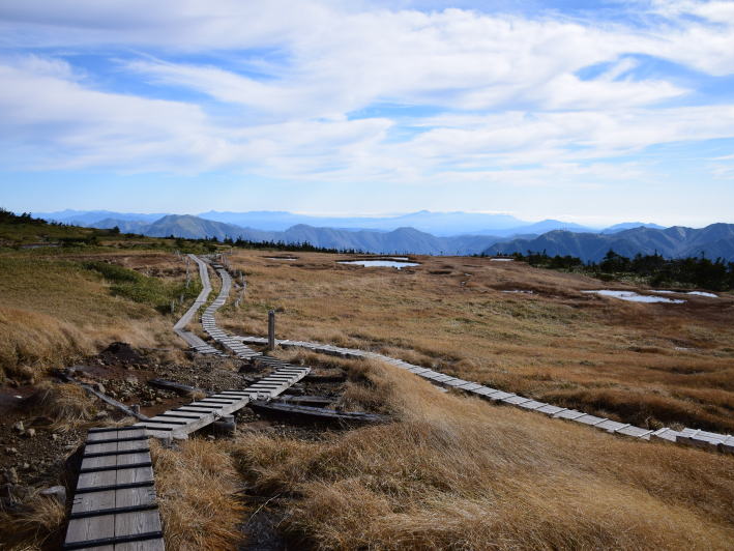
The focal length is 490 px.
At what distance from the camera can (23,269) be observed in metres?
32.7

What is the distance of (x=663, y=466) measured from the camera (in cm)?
904

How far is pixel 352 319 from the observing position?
32.6 m

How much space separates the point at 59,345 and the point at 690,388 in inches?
869

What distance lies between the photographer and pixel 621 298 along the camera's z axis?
53.0 meters

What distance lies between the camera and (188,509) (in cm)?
608

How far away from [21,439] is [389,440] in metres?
7.19

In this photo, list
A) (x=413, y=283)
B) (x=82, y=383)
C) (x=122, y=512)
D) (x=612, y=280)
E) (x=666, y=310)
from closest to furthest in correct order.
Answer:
(x=122, y=512)
(x=82, y=383)
(x=666, y=310)
(x=413, y=283)
(x=612, y=280)

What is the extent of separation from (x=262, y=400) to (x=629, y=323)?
38.6 meters

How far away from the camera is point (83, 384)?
12.3 m

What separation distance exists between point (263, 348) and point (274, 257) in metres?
55.3

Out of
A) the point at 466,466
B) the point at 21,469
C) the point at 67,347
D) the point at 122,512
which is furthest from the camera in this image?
the point at 67,347

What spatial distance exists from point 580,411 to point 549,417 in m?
1.97

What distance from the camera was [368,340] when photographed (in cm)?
2493

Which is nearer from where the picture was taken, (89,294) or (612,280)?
(89,294)

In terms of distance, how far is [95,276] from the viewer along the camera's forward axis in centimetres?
3360

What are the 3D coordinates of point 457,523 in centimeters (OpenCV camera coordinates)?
(99, 272, 538)

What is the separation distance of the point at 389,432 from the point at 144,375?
9234 millimetres

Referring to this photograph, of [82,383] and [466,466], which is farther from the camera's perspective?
[82,383]

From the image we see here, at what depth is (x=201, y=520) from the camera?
594 cm

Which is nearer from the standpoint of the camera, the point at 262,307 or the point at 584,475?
the point at 584,475

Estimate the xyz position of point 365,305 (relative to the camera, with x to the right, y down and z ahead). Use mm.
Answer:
(-67, 2493, 41487)

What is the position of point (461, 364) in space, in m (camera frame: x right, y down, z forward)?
(4.01, 3.76, 20.83)
